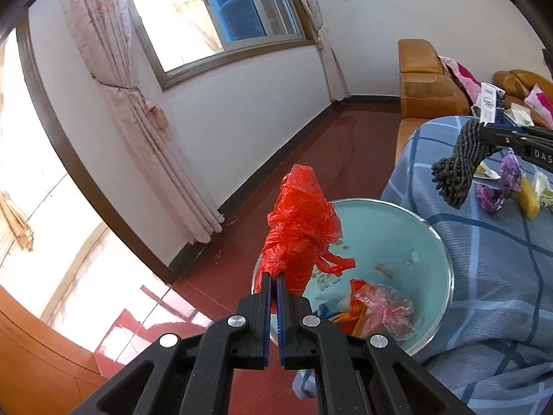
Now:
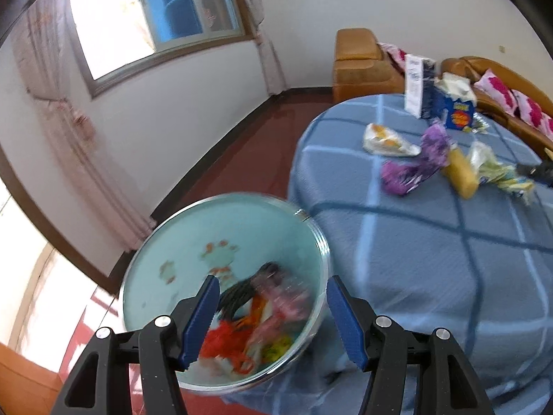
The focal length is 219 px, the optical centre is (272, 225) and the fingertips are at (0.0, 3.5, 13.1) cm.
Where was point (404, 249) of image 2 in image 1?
[497, 255]
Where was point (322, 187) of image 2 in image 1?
[437, 201]
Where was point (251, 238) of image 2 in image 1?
[365, 240]
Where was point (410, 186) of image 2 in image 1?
[497, 206]
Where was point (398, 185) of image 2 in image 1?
[490, 205]
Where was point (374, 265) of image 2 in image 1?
[480, 265]
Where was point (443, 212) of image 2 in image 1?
[516, 229]
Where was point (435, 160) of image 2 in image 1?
[513, 187]
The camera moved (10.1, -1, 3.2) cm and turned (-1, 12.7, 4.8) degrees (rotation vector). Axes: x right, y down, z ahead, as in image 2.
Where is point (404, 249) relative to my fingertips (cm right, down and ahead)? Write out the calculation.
Same point in image 1: (497, 255)
Lens distortion: too large to triangulate
Depth ≈ 15.5 cm
Right of the camera ≈ 10.8 cm
Down from the camera ≈ 2.0 cm
Offset = (right, down, depth) - fingertips = (10.8, 2.0, 15.5) - (0.0, 3.5, 13.1) = (10.8, -1.5, 2.4) cm
Would the fingertips close on that exact spot? no
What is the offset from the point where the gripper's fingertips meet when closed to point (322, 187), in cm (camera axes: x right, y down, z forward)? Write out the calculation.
Same point in image 1: (437, 201)
Lens distortion: too large to triangulate
Depth ≈ 22.6 cm
Right of the camera ≈ 5.3 cm
Down from the camera ≈ -4.0 cm
Offset = (right, down, depth) - fingertips = (5.3, -4.0, 22.6) - (0.0, 3.5, 13.1) = (5.3, -7.5, 9.5) cm
Would the fingertips close on that exact spot? no
